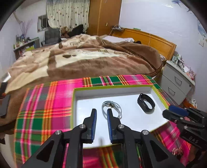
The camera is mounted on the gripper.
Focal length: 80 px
Input: Roughly how far is the spot at (132, 31) from the spot at (110, 116) in the actual scene?
Output: 1715 mm
Input: what is the distance from camera to the spot at (94, 35) minus the distance to the spot at (110, 116)
Output: 1521 mm
Input: Tell me the distance from the viewpoint to the spot at (77, 85).
Output: 267 mm
Input: Could you check if the white tray seen at (129, 120) is closer to the camera than 100 mm?
Output: no
Input: How far is the white tray seen at (129, 120) to the spot at (125, 38)?
Output: 1567 mm
Input: Give me the depth of the spot at (125, 38).
Output: 1259 mm
